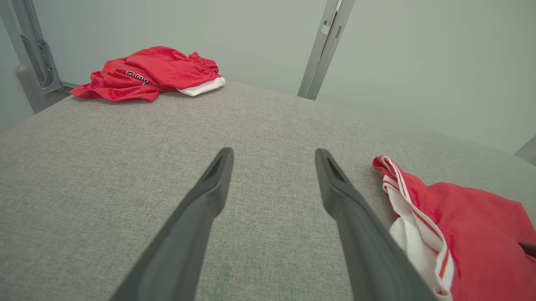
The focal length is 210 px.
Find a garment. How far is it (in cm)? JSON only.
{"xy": [157, 70], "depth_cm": 32.1}
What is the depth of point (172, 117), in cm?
28.4
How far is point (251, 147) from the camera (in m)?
0.264
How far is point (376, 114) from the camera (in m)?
0.786
